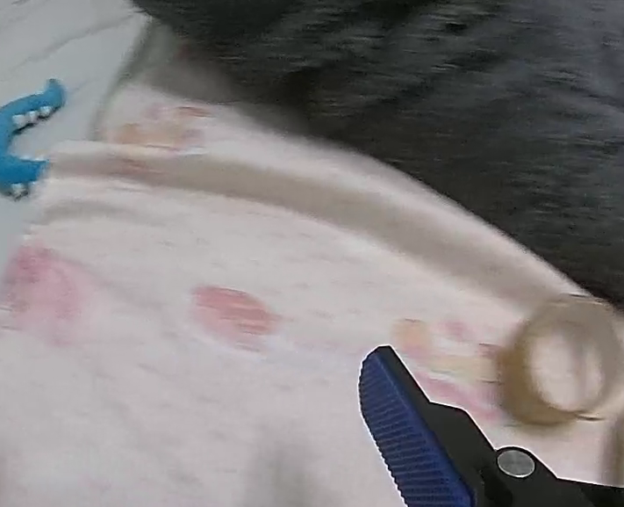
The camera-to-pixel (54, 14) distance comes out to 108.5 cm.
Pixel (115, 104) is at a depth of 24.6 cm.
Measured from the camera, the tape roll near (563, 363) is 20.1 cm away.
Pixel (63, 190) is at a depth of 22.1 cm.
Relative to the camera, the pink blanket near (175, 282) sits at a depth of 19.0 cm.
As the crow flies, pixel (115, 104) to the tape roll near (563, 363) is 23.7 cm.
